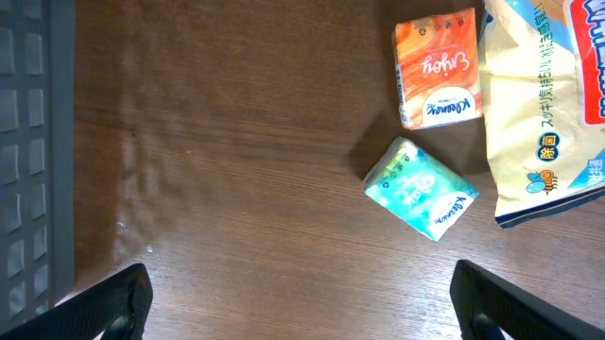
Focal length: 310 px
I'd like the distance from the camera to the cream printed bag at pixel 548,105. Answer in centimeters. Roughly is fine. about 21 centimeters
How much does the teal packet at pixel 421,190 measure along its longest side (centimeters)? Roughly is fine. about 8 centimeters
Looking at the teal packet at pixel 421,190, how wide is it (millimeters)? about 53 millimeters
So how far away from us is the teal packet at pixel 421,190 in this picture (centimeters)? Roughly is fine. about 24 centimeters
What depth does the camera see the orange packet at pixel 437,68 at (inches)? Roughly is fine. about 8 inches
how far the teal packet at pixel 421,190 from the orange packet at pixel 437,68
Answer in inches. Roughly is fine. about 4 inches
